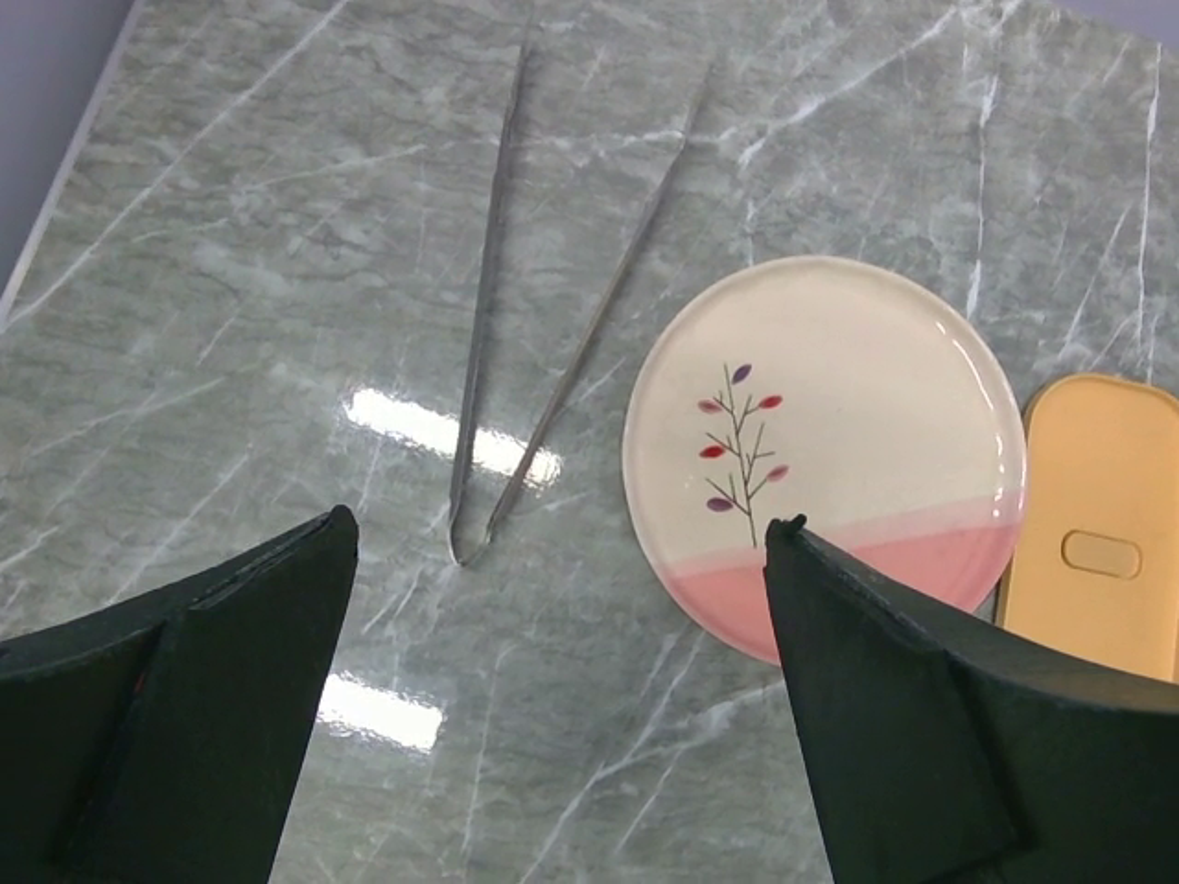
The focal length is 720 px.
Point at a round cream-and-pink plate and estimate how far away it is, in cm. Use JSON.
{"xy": [820, 387], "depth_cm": 37.0}
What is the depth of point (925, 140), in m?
0.40
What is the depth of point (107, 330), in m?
0.35
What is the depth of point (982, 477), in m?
0.37
